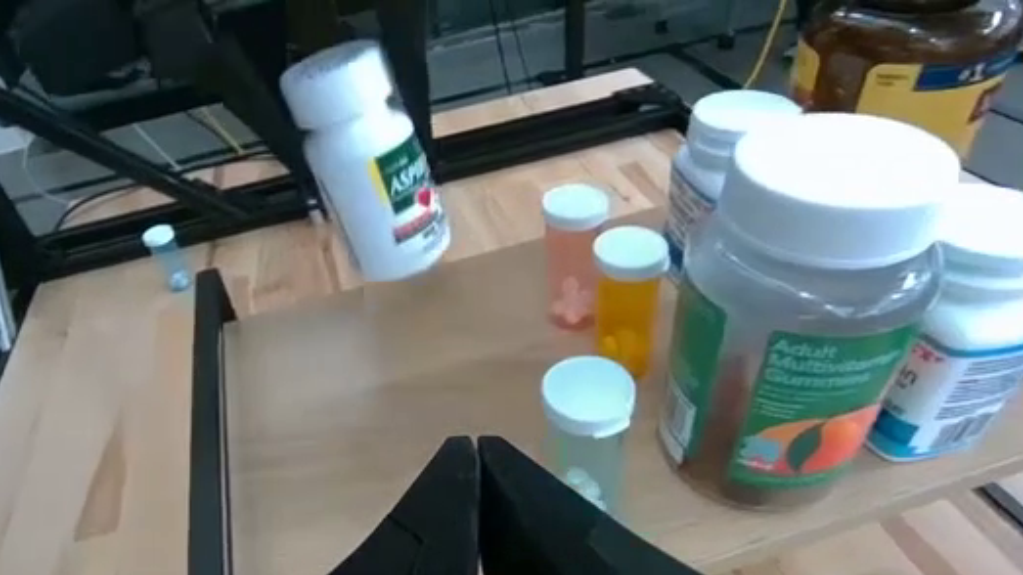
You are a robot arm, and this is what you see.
Input: If tape were laid horizontally from the left edge of the picture, which would it reach only using more tape, the white cap @ (838,182) or the white lid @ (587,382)?
Output: the white cap
Input: In OpenGL-style texture coordinates with v = 0 at the bottom of the image, which has the smaller v, the white lid or the white cap @ (838,182)?
Output: the white lid
Input: Tap the white cap @ (838,182) on its left side, camera view. Does the white cap @ (838,182) end up farther or closer, relative to the white bottle @ (364,155)?
Output: farther
Input: Would the white cap @ (838,182) need a longer hook than the white bottle @ (364,155) to pull it in to the camera?
Output: no
Input: If a vertical crop line were drawn between the white lid and the white bottle @ (364,155), which side, left or right, should you keep to retain the white lid?
Output: right
